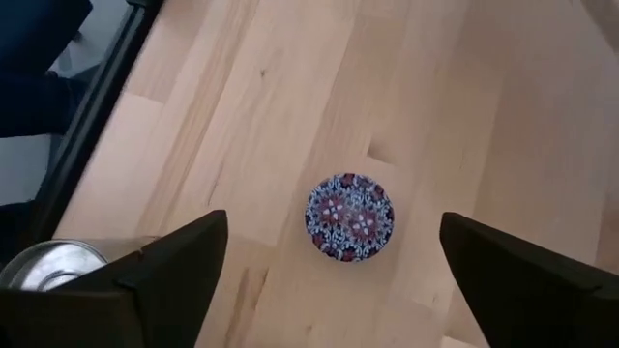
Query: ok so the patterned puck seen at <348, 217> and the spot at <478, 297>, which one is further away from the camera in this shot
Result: patterned puck seen at <348, 217>
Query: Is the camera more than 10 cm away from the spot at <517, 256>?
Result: no
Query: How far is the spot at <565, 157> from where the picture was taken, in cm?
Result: 25.3
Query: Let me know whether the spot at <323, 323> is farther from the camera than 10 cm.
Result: yes
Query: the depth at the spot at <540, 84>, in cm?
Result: 26.6
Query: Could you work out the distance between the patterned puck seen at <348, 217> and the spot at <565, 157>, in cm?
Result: 19.0
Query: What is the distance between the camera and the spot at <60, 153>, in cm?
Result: 28.7
